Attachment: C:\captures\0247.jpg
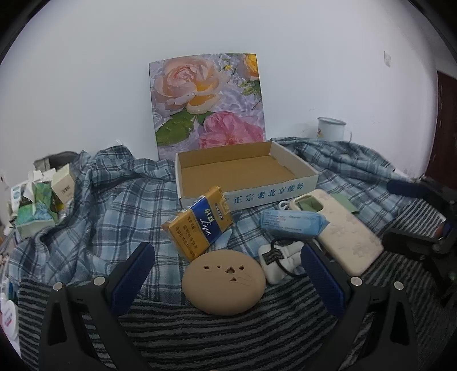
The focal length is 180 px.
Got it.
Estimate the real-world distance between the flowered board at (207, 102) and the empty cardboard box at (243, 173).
approximately 219 mm
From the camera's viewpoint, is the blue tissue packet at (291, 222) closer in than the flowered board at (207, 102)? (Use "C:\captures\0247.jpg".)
yes
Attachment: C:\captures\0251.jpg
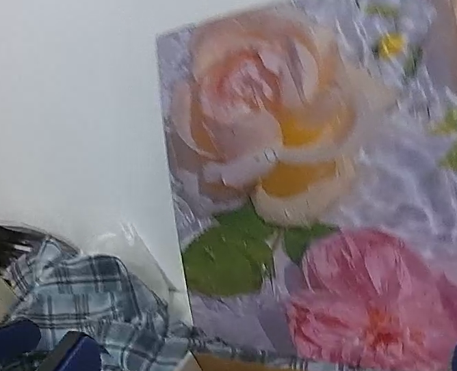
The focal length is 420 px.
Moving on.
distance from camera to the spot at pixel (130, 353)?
approximately 343 mm
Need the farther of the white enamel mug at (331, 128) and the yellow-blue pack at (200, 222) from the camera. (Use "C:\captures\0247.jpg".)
the white enamel mug
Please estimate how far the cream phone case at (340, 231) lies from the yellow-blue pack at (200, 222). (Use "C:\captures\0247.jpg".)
approximately 178 mm
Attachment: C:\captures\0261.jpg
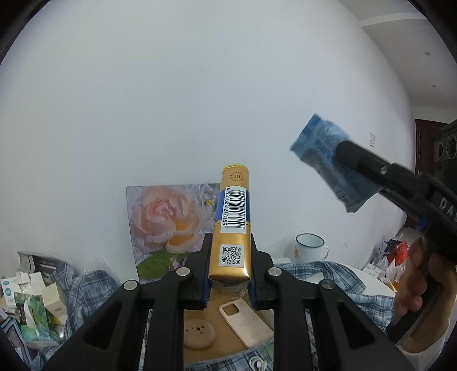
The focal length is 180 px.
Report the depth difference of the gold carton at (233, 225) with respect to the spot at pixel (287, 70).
approximately -414 mm
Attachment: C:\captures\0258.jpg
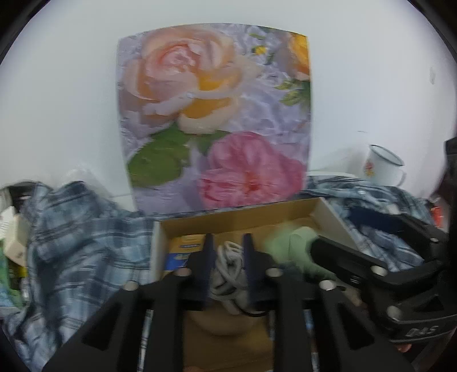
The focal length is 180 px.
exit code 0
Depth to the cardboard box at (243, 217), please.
approximately 235 mm
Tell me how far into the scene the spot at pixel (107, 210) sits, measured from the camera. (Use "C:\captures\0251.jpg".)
approximately 484 mm
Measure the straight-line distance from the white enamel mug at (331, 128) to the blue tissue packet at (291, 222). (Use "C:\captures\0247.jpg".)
approximately 458 mm
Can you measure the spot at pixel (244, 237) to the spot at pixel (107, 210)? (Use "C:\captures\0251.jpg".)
approximately 212 mm
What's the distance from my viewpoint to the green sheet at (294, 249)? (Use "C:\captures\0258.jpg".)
approximately 197 mm
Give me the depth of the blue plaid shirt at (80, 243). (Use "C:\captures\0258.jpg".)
approximately 192 mm
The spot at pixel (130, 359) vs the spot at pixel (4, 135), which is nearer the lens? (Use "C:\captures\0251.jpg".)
the spot at pixel (130, 359)
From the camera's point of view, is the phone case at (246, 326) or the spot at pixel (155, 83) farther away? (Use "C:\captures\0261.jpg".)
the spot at pixel (155, 83)
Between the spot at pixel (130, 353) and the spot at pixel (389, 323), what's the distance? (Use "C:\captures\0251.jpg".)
approximately 219 mm
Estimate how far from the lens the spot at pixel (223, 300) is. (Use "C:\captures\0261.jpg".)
approximately 401 mm
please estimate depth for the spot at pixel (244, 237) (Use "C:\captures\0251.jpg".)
approximately 342 mm
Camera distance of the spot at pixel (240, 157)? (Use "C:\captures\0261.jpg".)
approximately 503 mm
